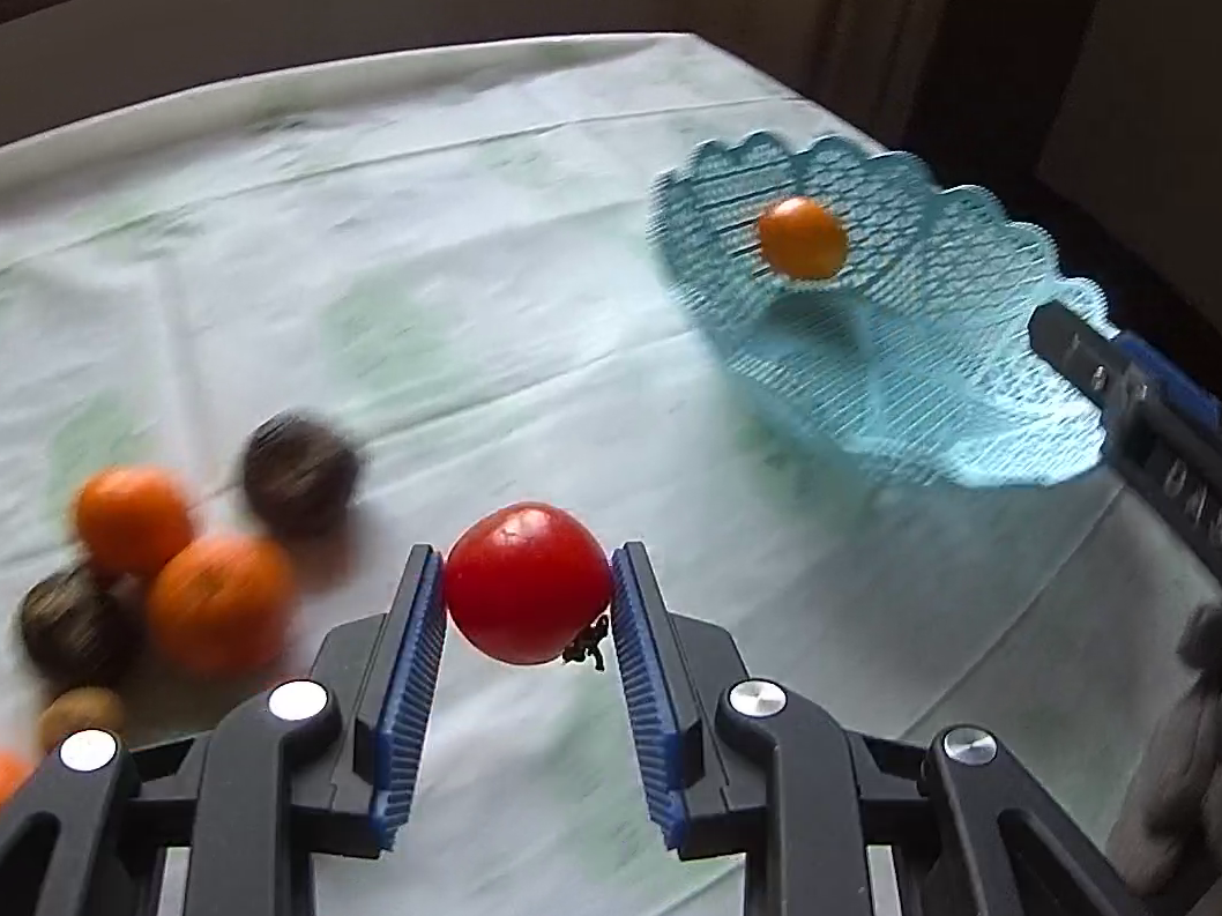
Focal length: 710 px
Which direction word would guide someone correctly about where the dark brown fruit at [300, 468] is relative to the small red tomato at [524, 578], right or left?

left

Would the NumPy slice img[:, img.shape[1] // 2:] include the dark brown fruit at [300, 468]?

no

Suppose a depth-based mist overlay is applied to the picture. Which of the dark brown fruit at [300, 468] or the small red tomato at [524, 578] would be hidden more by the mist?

the dark brown fruit

